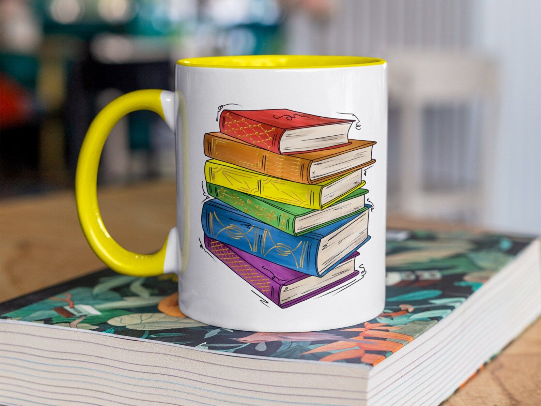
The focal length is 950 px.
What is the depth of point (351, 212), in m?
0.356
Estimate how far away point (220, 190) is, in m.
0.354
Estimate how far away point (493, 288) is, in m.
0.416
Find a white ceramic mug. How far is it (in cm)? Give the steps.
Position in the image: (260, 178)
Edge pixels: (223, 57), (307, 330)
Apparent span = √((307 - 223)² + (330 - 57)²) = 286 px
True span ≈ 10.6 cm
Distance from the camera = focal length · true span / apparent span = 950 · 10.6 / 286 = 35.2 cm
